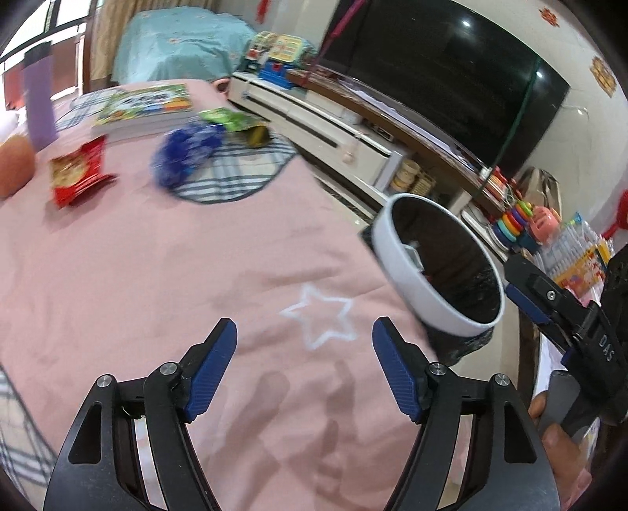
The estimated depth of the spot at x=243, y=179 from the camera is 26cm.
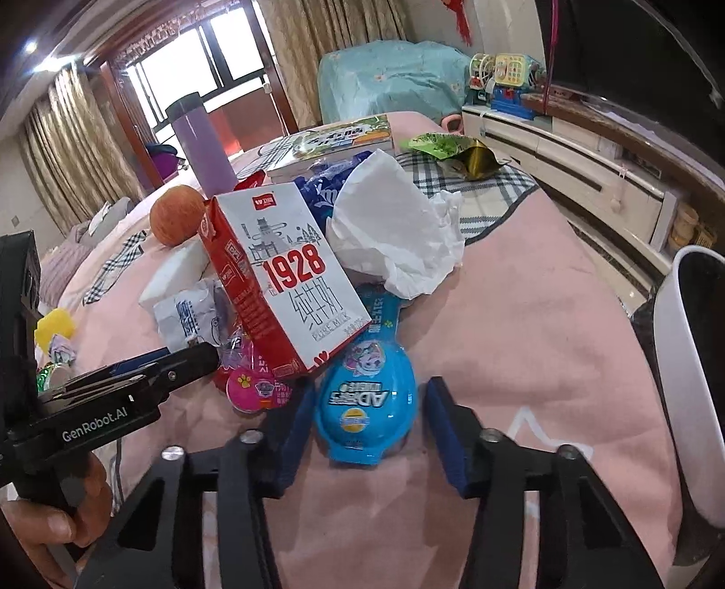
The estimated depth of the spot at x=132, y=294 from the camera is 27cm.
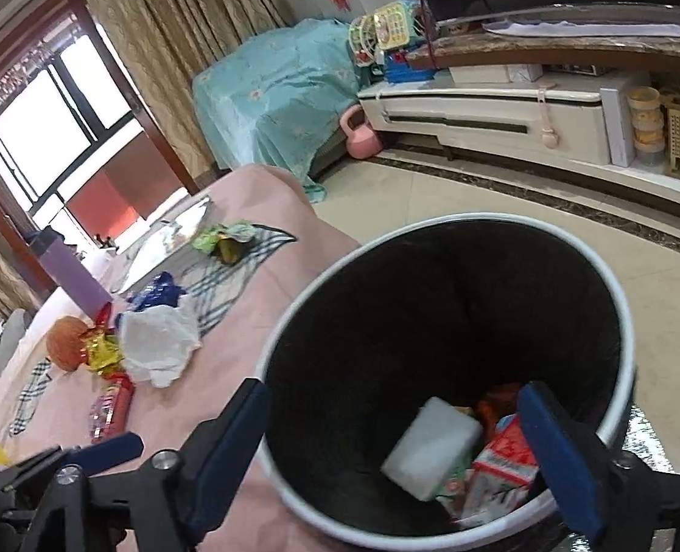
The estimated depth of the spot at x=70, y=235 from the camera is 320cm.
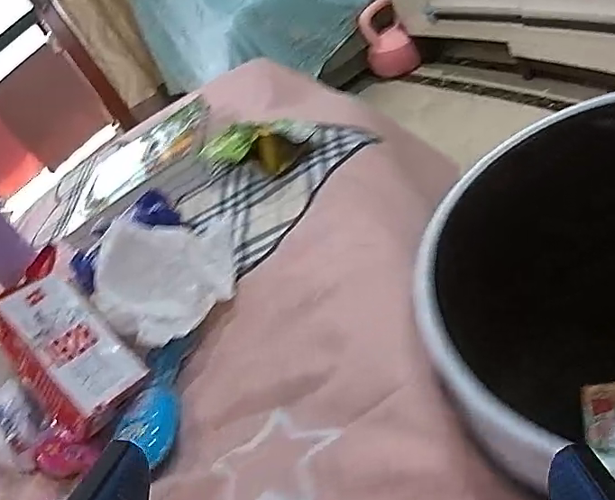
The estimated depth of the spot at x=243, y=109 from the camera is 57cm.
